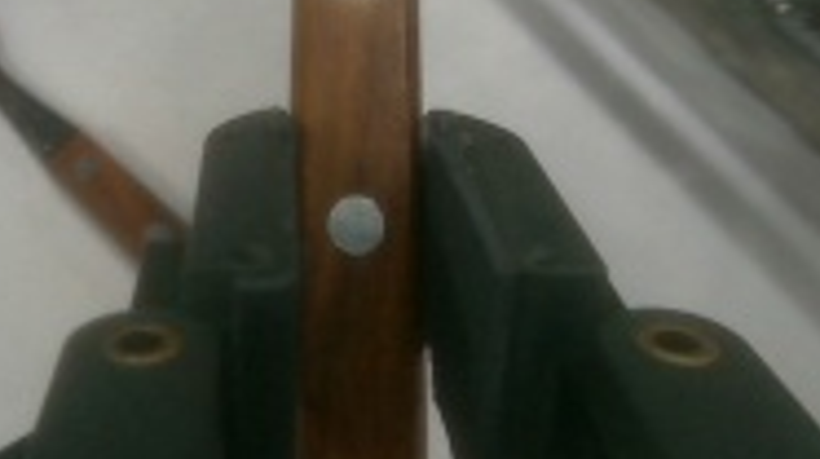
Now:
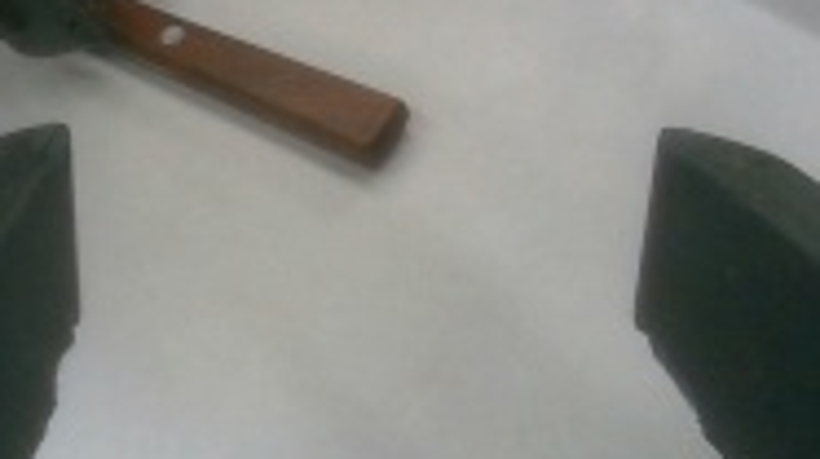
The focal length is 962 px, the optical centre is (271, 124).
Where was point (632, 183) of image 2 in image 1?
out of view
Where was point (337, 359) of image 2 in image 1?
out of view
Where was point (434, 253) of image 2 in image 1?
out of view
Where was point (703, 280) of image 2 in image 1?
on the gripper
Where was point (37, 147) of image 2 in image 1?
on the gripper
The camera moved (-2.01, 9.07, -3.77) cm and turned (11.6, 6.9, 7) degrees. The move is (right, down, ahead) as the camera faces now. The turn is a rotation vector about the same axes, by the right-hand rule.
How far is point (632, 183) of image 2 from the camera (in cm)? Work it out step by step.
Same point in image 1: out of view, so can't triangulate
Depth by eye ≈ 19.4 cm
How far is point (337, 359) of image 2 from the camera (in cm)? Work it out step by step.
Same point in image 1: out of view, so can't triangulate
Depth by eye ≈ 18.6 cm
